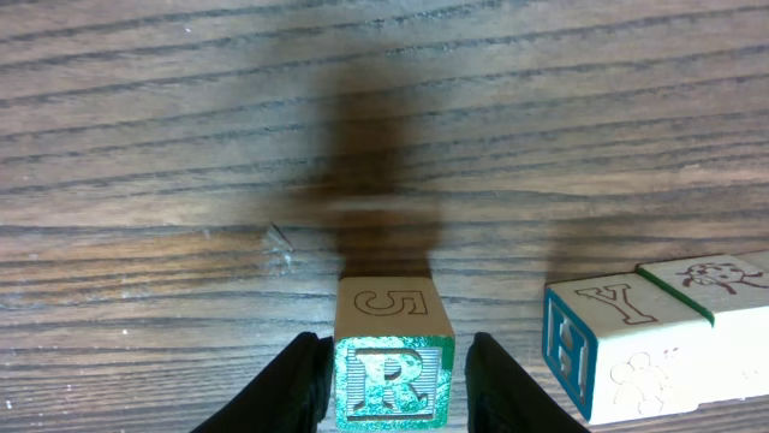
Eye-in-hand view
fingers -> the blue-faced cube @ (393, 334): lateral, vertical, depth?
Answer:
0.3 cm right, 0.9 cm up, 0.2 cm back.
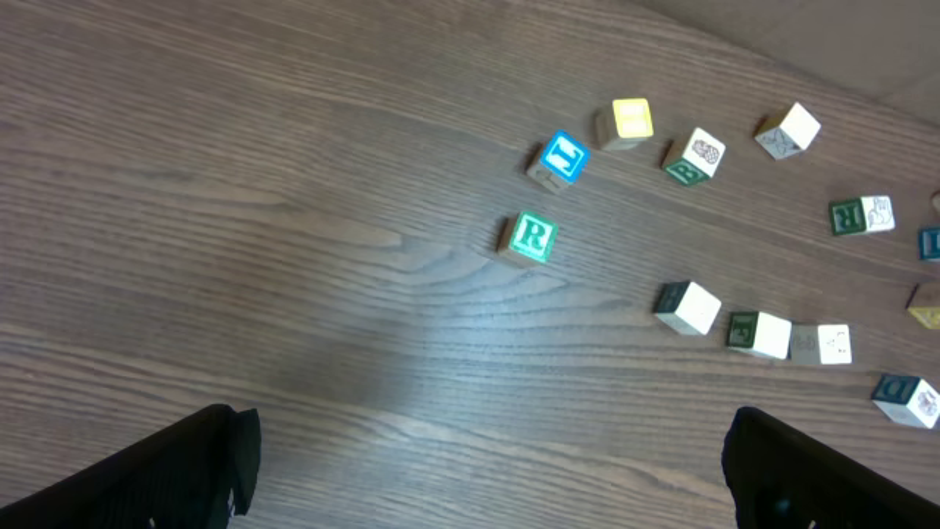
fingers -> the yellow cube @ (624, 118): lateral, vertical, depth?
a) 11.7 cm right, 1.4 cm up, 30.3 cm forward
b) 11.7 cm left, 1.4 cm up, 30.3 cm forward
Answer:
a) 11.7 cm right, 1.4 cm up, 30.3 cm forward
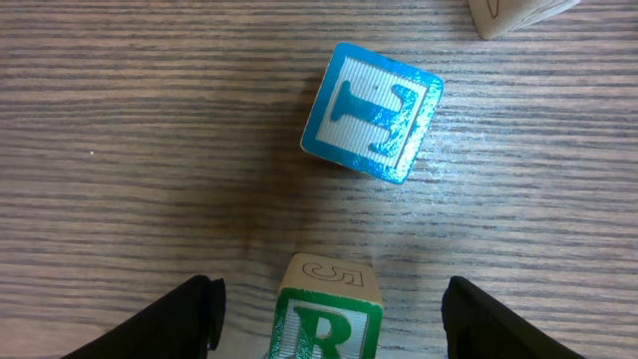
fingers -> the blue-faced cube @ (380, 95): lateral, vertical, depth?
a) 1.7 cm right, 5.5 cm up, 1.6 cm forward
b) 1.7 cm right, 5.5 cm down, 1.6 cm forward
Answer:
a) 1.7 cm right, 5.5 cm up, 1.6 cm forward
